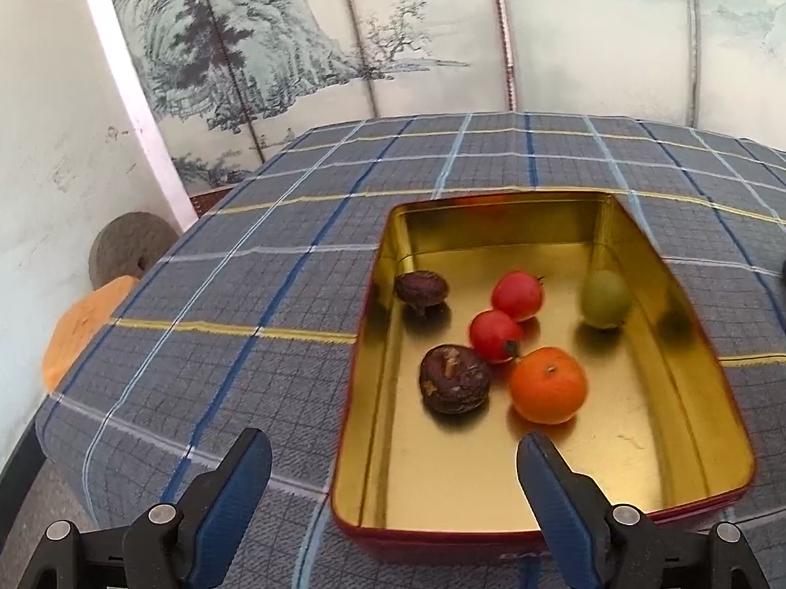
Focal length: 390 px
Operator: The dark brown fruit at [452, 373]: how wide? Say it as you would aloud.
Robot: Four centimetres.
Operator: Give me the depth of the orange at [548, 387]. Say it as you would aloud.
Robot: Seventeen centimetres.
